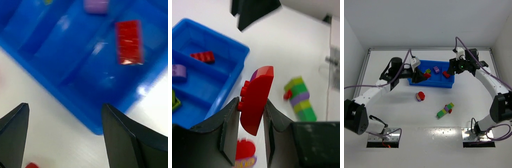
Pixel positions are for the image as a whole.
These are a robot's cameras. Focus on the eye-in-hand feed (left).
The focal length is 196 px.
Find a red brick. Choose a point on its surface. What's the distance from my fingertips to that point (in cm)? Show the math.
Where the fingertips would meet: at (64, 107), depth ~ 14.9 cm
Red brick: at (128, 40), depth ~ 28.6 cm
Ahead = object depth - fingertip depth = 28.6 - 14.9 = 13.7 cm
Right of the fingertips ~ 9.0 cm
Down from the fingertips ~ -7.7 cm
Straight-line distance = sqrt(ahead**2 + right**2 + down**2) = sqrt(13.7**2 + 9.0**2 + (-7.7)**2) = 18.1 cm
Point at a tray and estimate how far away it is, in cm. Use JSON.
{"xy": [79, 109], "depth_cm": 25.1}
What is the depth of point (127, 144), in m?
0.09
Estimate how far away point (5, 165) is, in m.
0.09
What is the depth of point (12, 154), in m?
0.10
